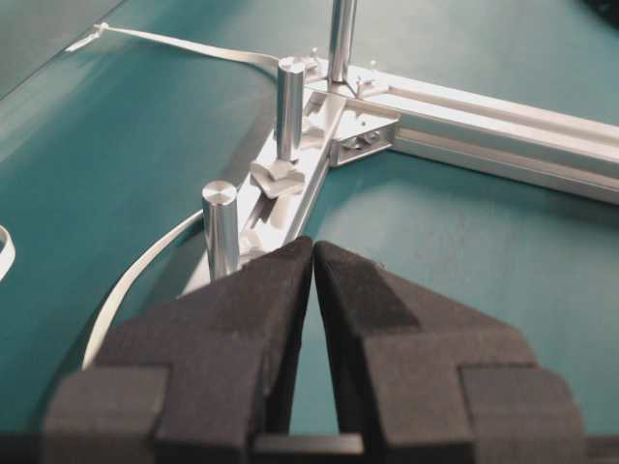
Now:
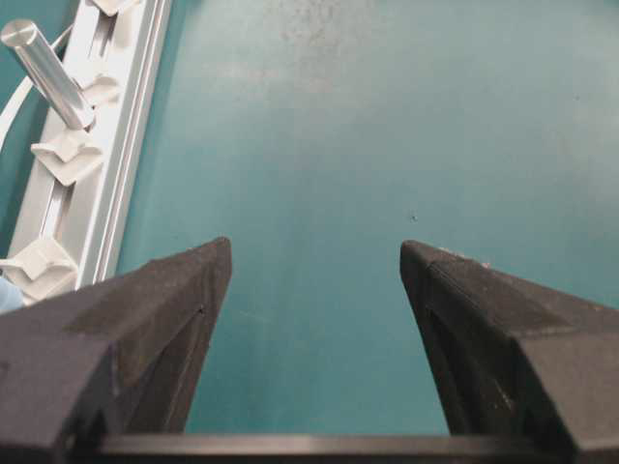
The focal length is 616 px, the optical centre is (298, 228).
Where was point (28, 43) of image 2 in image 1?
[224, 204]
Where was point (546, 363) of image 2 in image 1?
on the gripper
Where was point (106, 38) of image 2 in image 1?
[261, 217]
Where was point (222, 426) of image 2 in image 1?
out of view
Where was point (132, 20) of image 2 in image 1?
[290, 208]
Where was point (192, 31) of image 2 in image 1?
[329, 231]
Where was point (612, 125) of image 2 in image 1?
out of view
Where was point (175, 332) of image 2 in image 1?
on the gripper
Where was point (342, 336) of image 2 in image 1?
out of view
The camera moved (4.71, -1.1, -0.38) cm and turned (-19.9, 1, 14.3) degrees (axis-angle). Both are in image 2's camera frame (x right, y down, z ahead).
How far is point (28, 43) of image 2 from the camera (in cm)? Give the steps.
In image 1: (224, 204)
Lens distortion: small
Corrected for the turn = (224, 204) rotated by (19.9, -1, -14.3) degrees = (175, 2)
Disparity in x = 175 - 28 = 147 px
Pixels from centre = 175 - 298 = -123 px
Depth = (focal length · move right - pixels from centre · move ahead) / disparity = (616 · 4.71 - (-123) · (-0.38)) / 147 = (2901.36 - 46.74) / 147 = 2854.62 / 147 = 19.4 cm
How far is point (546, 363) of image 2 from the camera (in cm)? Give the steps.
In image 1: it moves with the camera, so can't triangulate
Depth by eye ≈ 8.9 cm
